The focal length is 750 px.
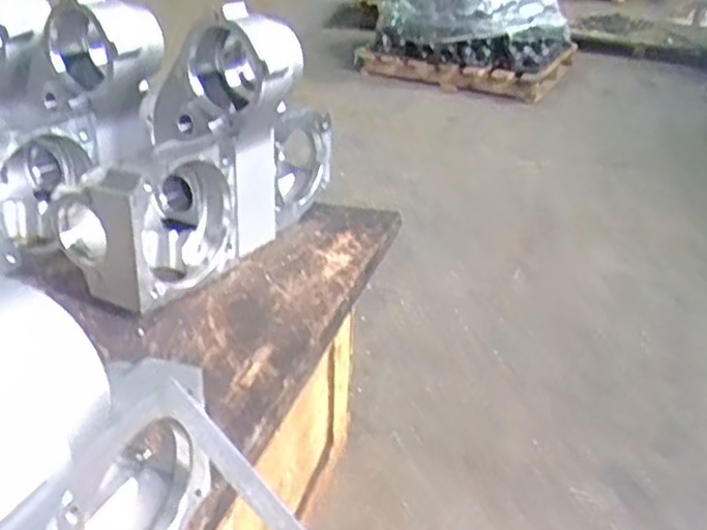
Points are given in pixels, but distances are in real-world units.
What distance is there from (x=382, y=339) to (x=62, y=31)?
3.294 ft

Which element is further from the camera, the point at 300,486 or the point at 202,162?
the point at 300,486

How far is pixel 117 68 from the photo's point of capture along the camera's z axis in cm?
98.1

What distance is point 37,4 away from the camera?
106.5 centimetres

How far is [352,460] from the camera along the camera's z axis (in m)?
1.43

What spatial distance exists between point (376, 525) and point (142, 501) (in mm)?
749

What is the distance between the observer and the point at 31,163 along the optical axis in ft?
3.54

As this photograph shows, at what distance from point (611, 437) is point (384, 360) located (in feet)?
1.68

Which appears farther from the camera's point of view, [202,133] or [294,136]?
[294,136]

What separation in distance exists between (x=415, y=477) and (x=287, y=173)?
2.041 ft

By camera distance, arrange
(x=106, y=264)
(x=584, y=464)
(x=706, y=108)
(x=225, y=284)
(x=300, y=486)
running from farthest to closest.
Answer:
(x=706, y=108), (x=584, y=464), (x=300, y=486), (x=225, y=284), (x=106, y=264)

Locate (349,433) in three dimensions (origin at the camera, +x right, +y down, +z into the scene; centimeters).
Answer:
(-0.8, 33.6, 148.5)

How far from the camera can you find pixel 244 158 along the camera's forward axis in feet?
3.39

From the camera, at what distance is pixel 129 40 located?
1045mm

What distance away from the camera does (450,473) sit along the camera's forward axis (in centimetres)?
140.2

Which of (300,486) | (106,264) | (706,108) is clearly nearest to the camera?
(106,264)

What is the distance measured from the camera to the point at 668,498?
1332 mm

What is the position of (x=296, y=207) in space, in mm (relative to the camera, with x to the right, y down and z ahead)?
(-88, -88, 1149)

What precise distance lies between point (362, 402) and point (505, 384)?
33.9 cm

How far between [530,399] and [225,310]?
0.91 metres

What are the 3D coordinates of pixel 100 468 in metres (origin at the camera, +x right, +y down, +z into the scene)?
(-0.158, 0.127, 0.467)

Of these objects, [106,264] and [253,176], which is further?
[253,176]

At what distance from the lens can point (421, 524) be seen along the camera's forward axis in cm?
129.0
